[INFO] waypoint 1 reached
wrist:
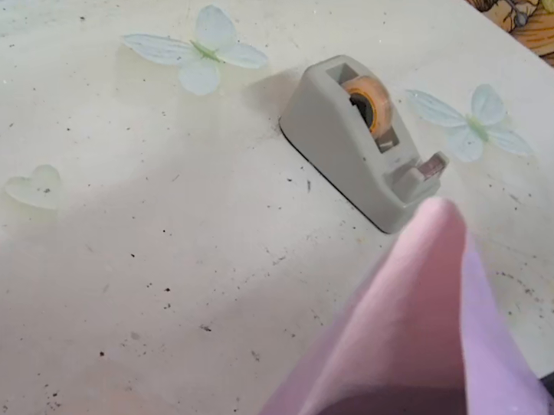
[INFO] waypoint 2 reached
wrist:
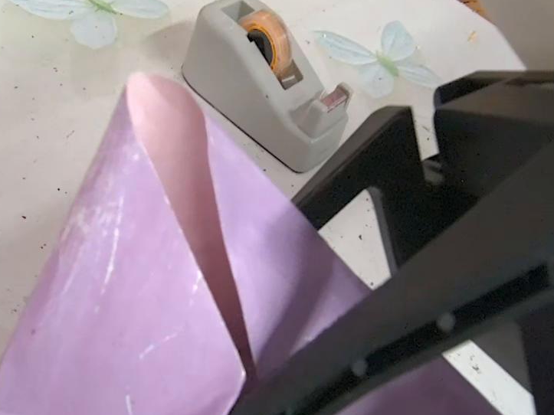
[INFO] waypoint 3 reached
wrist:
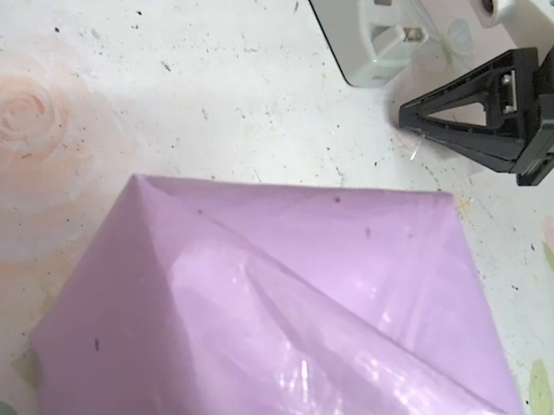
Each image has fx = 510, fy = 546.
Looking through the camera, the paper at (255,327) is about 0.100 meters away.
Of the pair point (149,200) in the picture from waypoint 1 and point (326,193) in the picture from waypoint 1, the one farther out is point (326,193) in the picture from waypoint 1.
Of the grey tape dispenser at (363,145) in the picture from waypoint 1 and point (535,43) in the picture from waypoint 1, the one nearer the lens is the grey tape dispenser at (363,145) in the picture from waypoint 1.
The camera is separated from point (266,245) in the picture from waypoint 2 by 0.120 meters.
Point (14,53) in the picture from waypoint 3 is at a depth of 0.224 meters.
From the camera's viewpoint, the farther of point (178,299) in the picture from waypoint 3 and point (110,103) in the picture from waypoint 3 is point (110,103) in the picture from waypoint 3.
